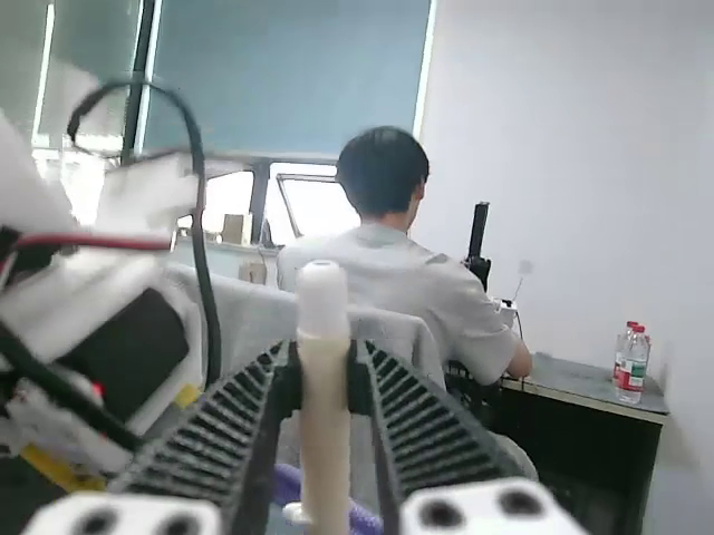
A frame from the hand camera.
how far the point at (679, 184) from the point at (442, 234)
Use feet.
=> 2.7 feet
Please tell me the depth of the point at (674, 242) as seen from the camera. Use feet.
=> 5.3 feet
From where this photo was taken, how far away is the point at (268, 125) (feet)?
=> 8.6 feet
